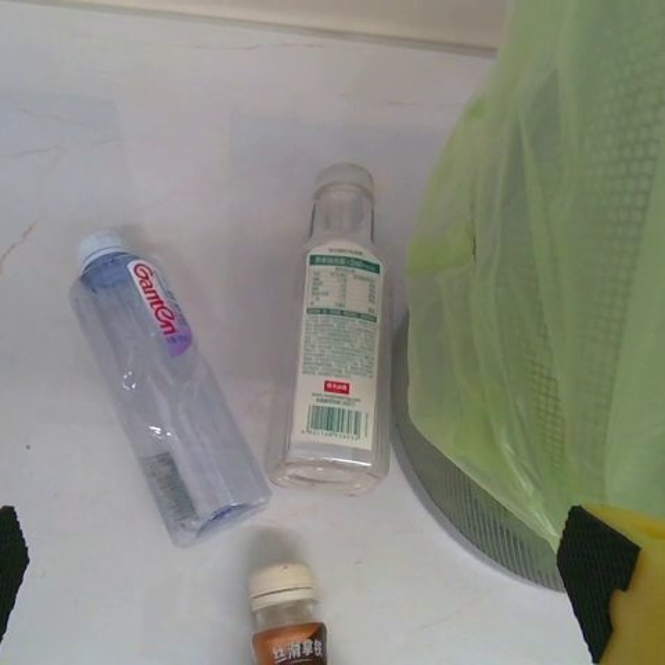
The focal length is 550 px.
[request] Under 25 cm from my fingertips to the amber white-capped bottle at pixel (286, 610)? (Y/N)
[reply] Y
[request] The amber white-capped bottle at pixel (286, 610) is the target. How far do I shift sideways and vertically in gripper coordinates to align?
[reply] right: 0.1 cm / down: 15.5 cm
